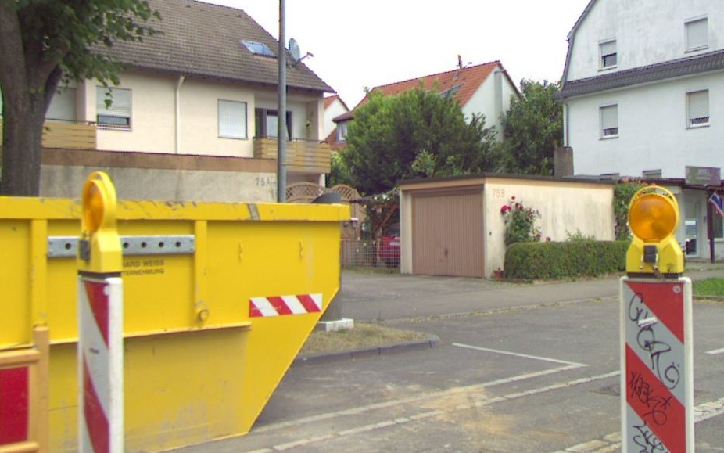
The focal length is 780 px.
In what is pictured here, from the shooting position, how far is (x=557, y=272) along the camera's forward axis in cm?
1860

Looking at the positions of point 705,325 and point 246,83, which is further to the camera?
point 246,83

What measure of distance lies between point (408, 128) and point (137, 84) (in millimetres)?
10360

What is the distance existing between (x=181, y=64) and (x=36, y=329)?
21.6 m

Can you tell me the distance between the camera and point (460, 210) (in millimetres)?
20192

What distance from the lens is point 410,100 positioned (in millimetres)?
34390

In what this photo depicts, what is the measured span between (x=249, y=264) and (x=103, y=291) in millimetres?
1116

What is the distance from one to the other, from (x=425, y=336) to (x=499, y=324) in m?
2.37

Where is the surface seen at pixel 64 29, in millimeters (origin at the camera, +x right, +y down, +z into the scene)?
(-2815, -1795, 7300)

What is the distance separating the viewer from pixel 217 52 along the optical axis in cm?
2743

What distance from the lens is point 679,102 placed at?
3229 centimetres

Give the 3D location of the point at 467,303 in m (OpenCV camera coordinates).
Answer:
(1.94, 1.37, 14.28)

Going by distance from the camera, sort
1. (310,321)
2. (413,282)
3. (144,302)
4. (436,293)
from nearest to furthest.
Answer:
(144,302) → (310,321) → (436,293) → (413,282)

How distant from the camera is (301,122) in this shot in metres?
29.5

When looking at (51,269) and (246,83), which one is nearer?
(51,269)

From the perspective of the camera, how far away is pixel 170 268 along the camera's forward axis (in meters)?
5.28

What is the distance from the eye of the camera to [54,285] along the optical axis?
477cm

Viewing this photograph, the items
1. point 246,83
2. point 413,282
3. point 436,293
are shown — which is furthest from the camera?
point 246,83

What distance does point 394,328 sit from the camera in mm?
10519

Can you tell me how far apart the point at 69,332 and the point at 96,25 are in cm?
361

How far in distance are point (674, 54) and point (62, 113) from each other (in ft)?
79.3

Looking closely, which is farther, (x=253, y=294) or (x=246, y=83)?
(x=246, y=83)

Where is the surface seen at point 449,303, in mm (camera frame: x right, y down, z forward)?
(1604, 1357, 14248)
